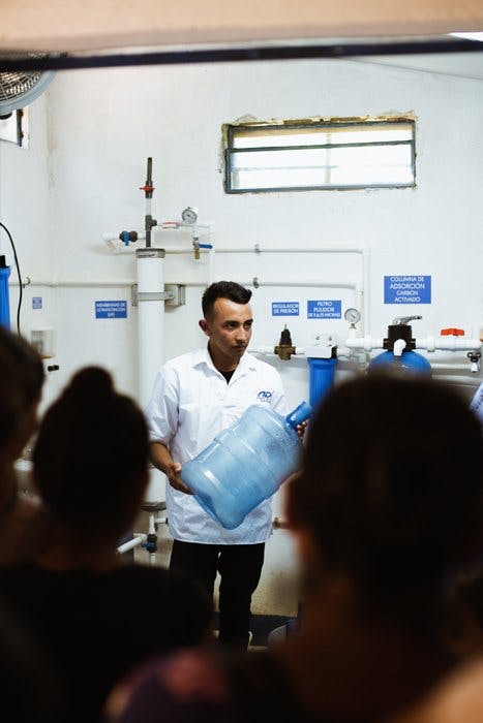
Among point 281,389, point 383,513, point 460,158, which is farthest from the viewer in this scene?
point 460,158

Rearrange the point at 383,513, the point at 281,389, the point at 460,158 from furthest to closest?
the point at 460,158 > the point at 281,389 > the point at 383,513

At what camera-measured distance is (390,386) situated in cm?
64

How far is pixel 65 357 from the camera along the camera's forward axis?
3992 millimetres

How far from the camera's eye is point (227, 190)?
12.3 feet

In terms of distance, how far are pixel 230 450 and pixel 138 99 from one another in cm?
213

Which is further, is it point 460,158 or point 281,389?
point 460,158

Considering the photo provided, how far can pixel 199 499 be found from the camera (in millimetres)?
2488

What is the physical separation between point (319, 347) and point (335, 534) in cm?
298

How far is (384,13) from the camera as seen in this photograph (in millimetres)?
1345

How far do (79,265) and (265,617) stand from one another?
2.02 m

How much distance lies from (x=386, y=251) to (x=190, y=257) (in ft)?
3.24

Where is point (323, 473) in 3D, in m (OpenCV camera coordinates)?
(0.07, 0.09, 0.62)

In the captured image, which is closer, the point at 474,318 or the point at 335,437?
the point at 335,437

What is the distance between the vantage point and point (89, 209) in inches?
153

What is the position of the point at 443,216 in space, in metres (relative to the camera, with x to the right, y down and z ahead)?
(0.98, -0.71, 3.60)

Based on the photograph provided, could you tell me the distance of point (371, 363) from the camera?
133 inches

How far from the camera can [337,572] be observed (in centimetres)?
61

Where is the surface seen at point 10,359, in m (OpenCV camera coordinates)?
(-0.30, 0.00, 0.95)

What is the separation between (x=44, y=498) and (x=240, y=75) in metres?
3.24

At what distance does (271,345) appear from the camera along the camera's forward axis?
3.78 metres

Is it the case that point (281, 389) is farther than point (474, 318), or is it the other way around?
point (474, 318)

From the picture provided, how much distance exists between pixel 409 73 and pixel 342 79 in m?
0.32
